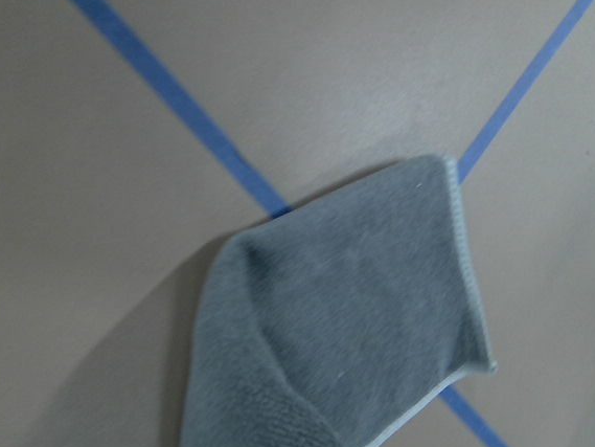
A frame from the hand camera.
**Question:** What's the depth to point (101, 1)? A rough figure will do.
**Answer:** Close to 19cm.

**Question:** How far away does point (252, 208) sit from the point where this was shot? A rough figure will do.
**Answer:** Roughly 22cm from the viewpoint.

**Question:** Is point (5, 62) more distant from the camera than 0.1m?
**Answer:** Yes.

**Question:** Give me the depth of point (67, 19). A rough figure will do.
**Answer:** Looks like 18cm.

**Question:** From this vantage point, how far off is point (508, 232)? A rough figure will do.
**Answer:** About 29cm from the camera.

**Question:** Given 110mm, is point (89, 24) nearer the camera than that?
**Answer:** No.

